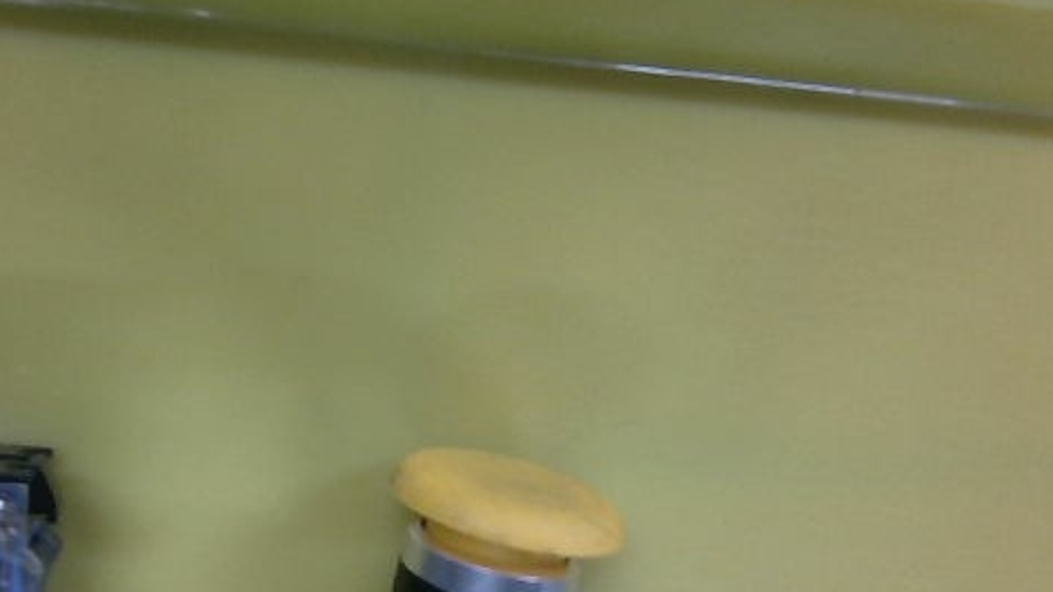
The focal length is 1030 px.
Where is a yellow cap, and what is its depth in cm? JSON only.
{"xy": [499, 510], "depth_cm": 16.5}
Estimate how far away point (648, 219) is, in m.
0.191
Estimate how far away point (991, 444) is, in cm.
21.2
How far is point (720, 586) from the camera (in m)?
0.204
